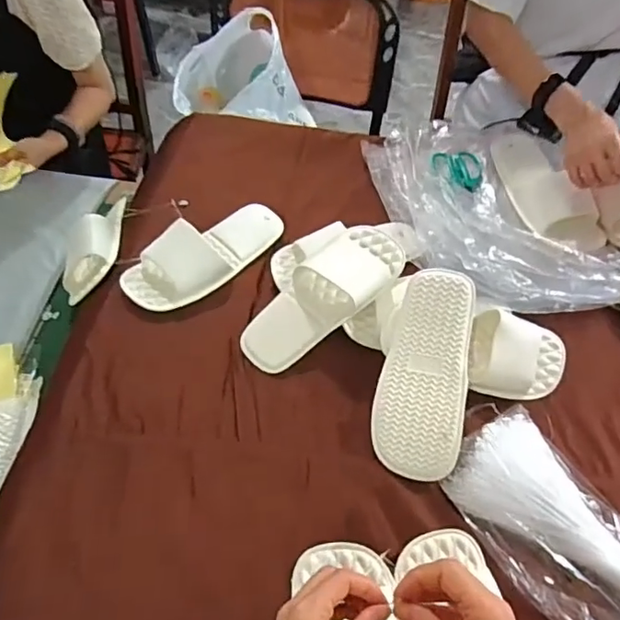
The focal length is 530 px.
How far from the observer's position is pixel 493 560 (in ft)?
1.752

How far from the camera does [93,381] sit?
2.167 ft

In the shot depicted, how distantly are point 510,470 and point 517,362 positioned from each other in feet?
0.415

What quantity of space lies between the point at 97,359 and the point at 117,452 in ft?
0.431

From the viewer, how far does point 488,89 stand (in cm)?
101.9

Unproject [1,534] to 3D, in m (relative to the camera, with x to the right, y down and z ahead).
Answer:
(-0.316, 0.231, 0.556)

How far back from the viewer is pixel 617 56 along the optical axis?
92.9 centimetres

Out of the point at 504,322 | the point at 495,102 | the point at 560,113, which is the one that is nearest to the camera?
the point at 504,322

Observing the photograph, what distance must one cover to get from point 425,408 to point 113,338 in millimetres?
400

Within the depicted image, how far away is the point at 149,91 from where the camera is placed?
2.269 metres

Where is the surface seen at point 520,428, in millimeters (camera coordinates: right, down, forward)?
(242, 136, 603)

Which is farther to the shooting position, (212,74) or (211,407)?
(212,74)

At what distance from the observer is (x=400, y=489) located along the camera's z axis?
580mm

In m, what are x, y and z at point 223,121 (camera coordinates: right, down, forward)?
(-0.157, -0.341, 0.987)

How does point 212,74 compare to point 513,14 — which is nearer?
point 513,14

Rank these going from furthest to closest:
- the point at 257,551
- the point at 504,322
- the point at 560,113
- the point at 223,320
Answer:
the point at 560,113
the point at 223,320
the point at 504,322
the point at 257,551

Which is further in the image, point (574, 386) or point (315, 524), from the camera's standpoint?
point (574, 386)

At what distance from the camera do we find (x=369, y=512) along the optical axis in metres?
0.568

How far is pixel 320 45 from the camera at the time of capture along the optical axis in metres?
2.676

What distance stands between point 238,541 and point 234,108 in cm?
89.9

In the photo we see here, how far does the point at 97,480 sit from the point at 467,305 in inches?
17.97

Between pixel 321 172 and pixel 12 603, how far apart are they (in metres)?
0.705

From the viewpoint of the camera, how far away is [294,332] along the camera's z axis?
0.674 metres
